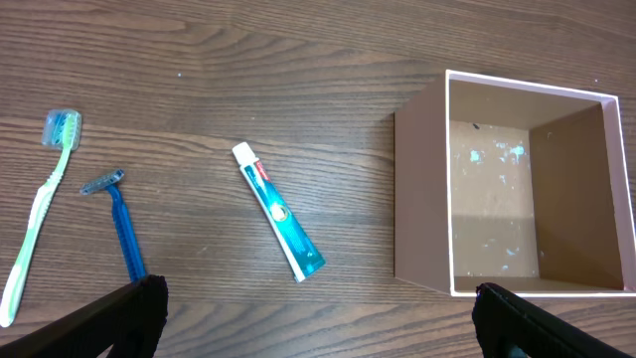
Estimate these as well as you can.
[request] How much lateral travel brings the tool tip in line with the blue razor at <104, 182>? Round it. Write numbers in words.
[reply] left by nineteen centimetres
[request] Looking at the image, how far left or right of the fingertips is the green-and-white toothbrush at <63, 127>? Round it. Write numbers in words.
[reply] left by twenty-three centimetres
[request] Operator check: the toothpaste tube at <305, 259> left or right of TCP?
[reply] left
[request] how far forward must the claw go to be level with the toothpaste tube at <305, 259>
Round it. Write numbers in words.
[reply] eighteen centimetres
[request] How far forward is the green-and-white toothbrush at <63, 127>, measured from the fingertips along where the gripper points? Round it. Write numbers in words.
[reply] twenty centimetres
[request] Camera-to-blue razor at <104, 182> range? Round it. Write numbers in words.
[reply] twenty-eight centimetres
